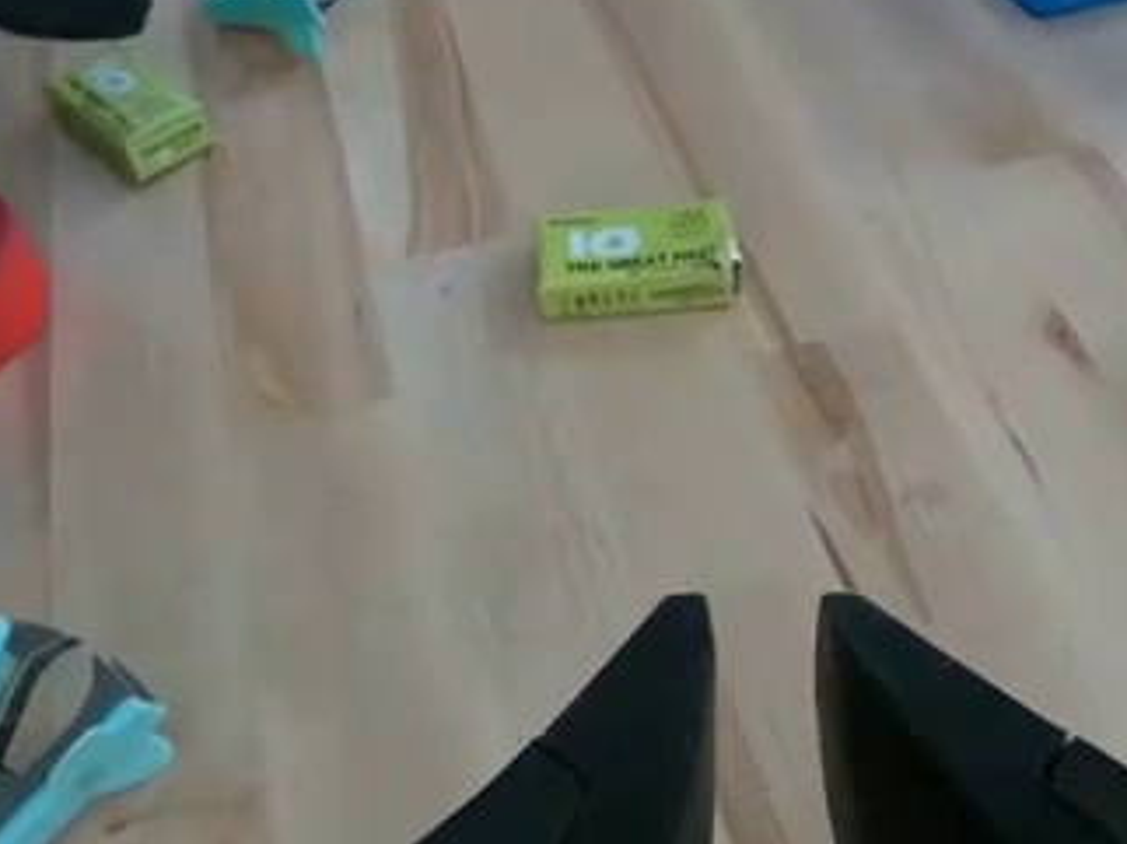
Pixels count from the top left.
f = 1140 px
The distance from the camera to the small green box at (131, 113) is 338 mm.
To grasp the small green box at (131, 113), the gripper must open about 31 mm.
